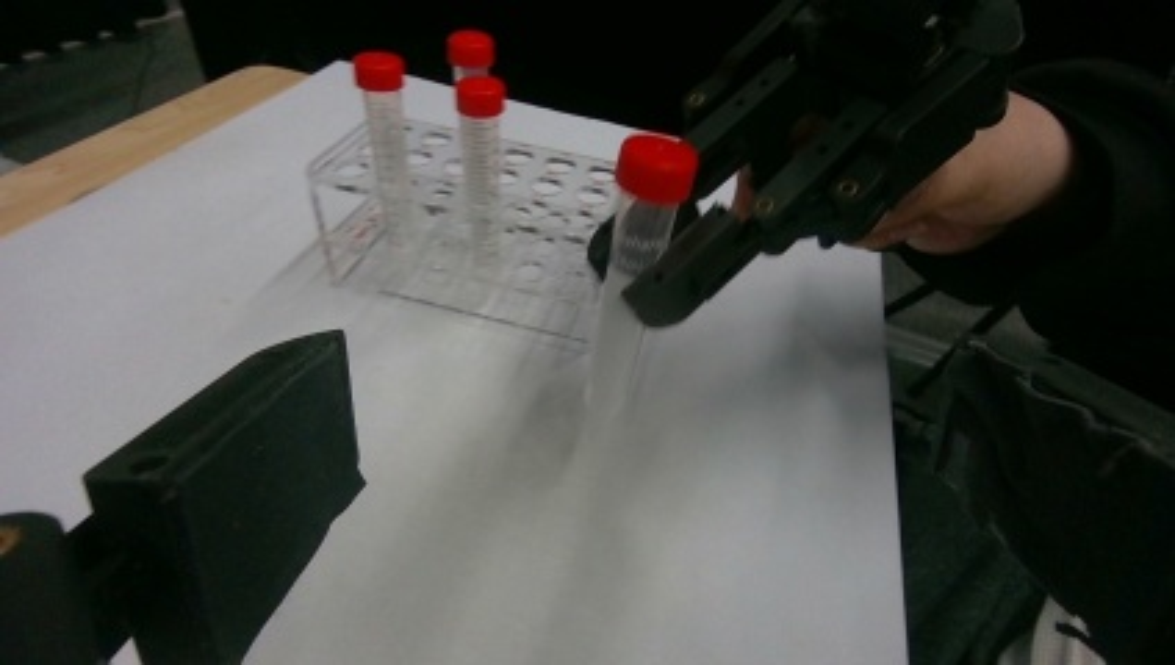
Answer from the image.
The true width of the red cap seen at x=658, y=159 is 2.0 centimeters.
